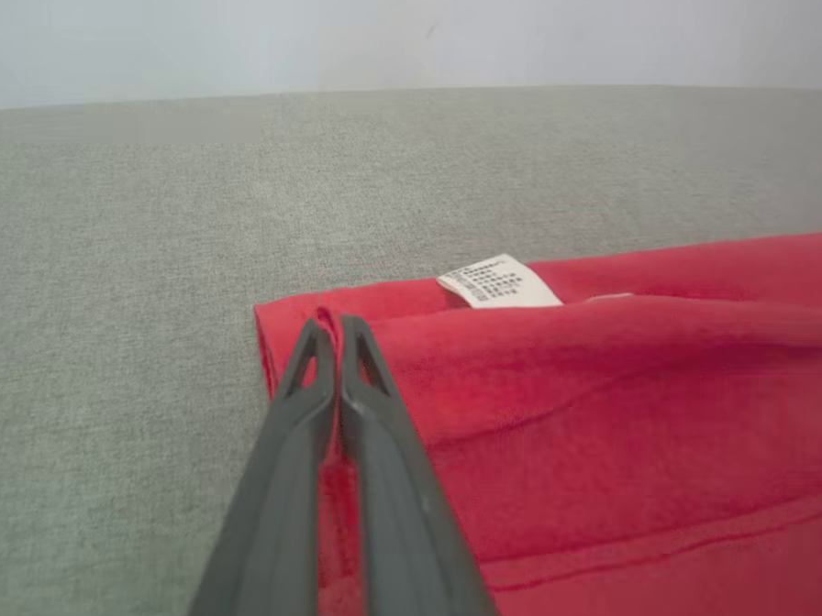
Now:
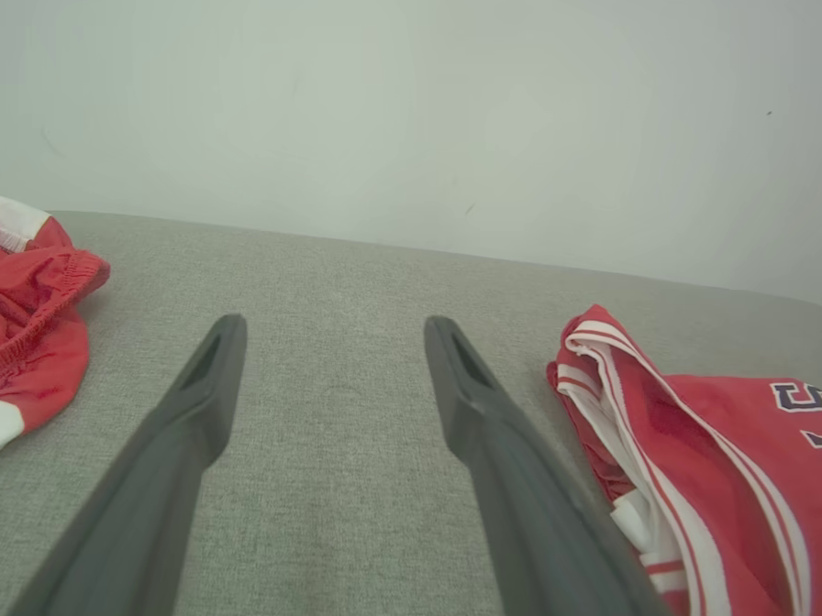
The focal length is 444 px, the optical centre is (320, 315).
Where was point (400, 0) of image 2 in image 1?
out of view
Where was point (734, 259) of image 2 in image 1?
[752, 52]
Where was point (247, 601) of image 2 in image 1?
out of view
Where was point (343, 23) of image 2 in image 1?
out of view
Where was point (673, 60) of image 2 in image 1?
out of view
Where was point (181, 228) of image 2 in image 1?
[15, 119]
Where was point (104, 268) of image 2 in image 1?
out of view
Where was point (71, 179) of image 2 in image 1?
out of view
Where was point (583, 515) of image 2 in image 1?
on the gripper
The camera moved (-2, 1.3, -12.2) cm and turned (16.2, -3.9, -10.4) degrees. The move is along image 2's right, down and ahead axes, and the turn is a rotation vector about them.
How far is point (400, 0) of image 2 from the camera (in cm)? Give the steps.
In image 1: out of view, so can't triangulate
Depth by eye ≈ 51.4 cm
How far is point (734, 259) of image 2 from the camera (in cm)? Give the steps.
In image 1: (752, 52)
Lens distortion: too large to triangulate
Depth by eye ≈ 69.5 cm
